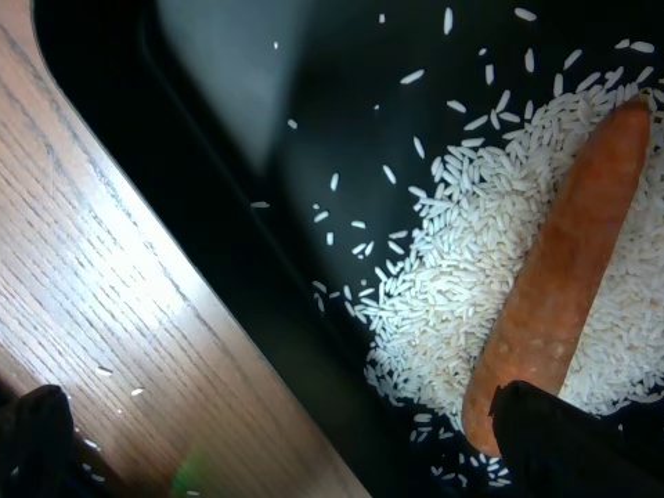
> Suppose the carrot were carried across to the other side of the gripper. Would the gripper then be to the left of it, as the camera sees it?
no
> Which half of the picture (left or right) would you mask so that the part of the black tray at [202, 144] disappears?
left
> Dragging the carrot to the right in the image: toward the centre or away from the centre?
away from the centre
> To tow the black tray at [202, 144] toward the nearer side edge of the picture, do you pull it right?
no
